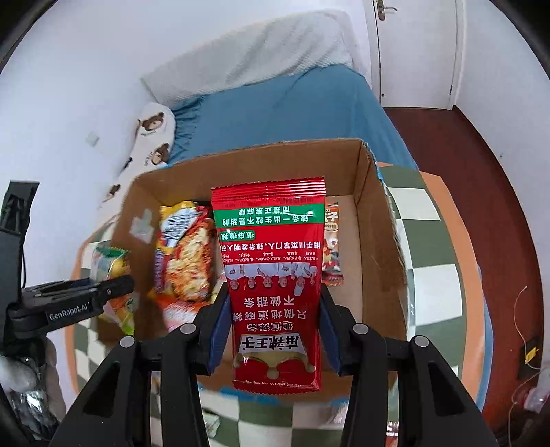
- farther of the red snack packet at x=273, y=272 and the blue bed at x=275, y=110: The blue bed.
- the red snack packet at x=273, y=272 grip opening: 4.5 cm.
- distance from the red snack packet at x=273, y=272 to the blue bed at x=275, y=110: 109.8 cm.
